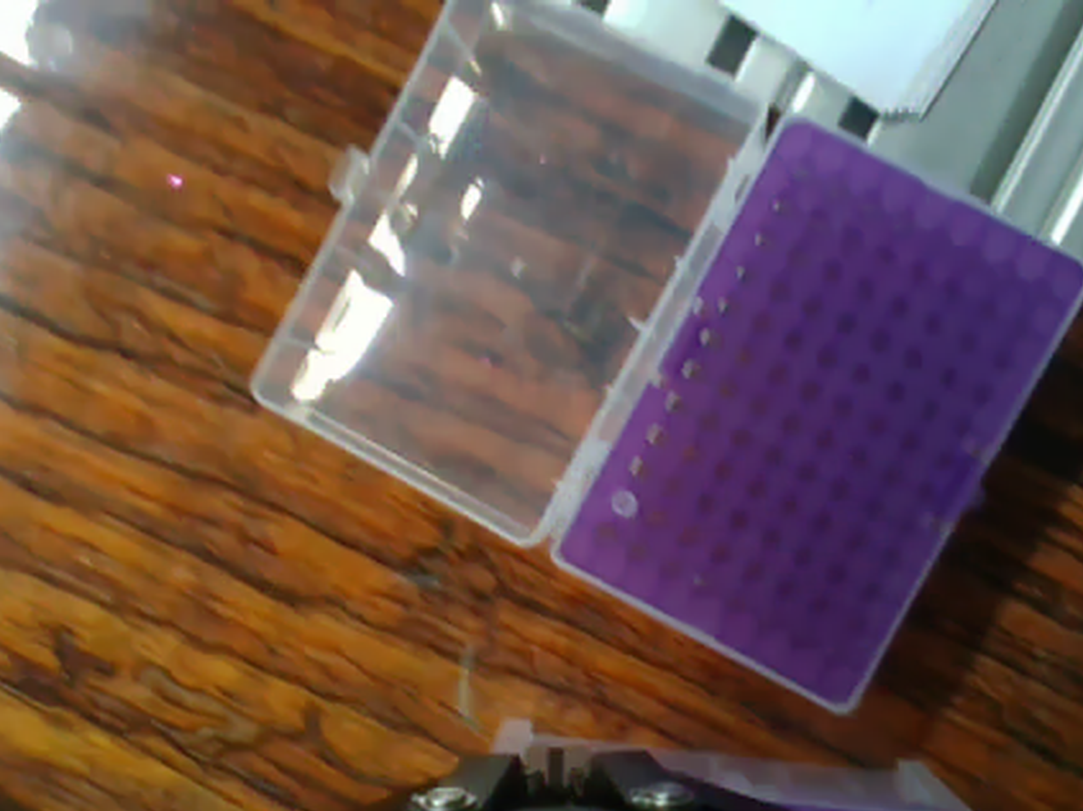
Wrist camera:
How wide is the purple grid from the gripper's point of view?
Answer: 3.1in
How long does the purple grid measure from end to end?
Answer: 4.6in
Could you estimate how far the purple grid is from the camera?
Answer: 10.8in
